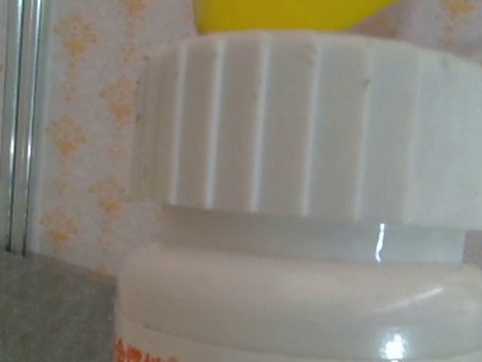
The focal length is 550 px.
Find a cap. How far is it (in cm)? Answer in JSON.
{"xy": [274, 123], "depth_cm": 4.9}
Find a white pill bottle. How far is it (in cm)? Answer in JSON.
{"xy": [308, 334], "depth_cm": 4.9}
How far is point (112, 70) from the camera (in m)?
0.66
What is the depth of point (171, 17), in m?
0.63
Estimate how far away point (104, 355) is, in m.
0.54
